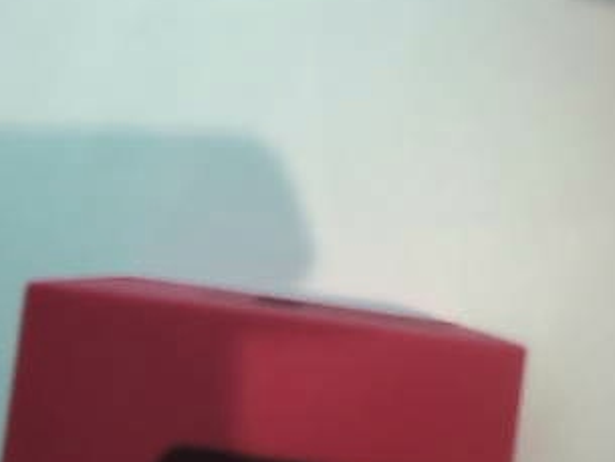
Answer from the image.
Between pixel (537, 416) and pixel (531, 148), what's the distance?
A: 2.4 cm B: 7.3 cm C: 4.2 cm D: 1.3 cm
C
How long would a straight line from pixel (13, 281) to pixel (232, 53) be?
A: 5.0 cm B: 2.4 cm C: 7.4 cm D: 3.4 cm
A
Tell me the distance between pixel (539, 440) and pixel (434, 132).
A: 9.9 cm B: 5.1 cm
B
What's the camera depth reading for pixel (434, 132)?
A: 14.2 cm B: 8.6 cm C: 5.1 cm D: 23.7 cm
A
How much distance separates the camera from pixel (537, 416)?
A: 14.1 cm B: 21.5 cm
A
What distance is pixel (553, 11) from the camera at?
A: 14.1 cm B: 4.3 cm C: 7.8 cm
A
What distance separates pixel (531, 148) from the camera?
A: 21.7 cm B: 14.1 cm C: 33.3 cm
B
Please tell me the depth of pixel (232, 53) as seen from the camera.
A: 14.5 cm B: 26.0 cm C: 46.9 cm D: 84.5 cm
A
